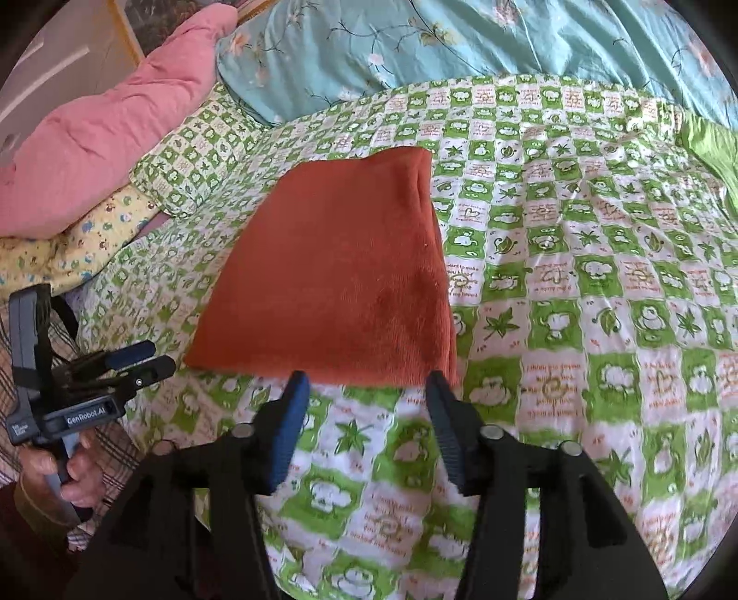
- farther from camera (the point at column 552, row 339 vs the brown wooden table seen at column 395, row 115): Not visible
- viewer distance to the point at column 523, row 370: 6.0 inches
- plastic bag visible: No
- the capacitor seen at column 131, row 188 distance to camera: Not found
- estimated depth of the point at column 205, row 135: 21.0 inches
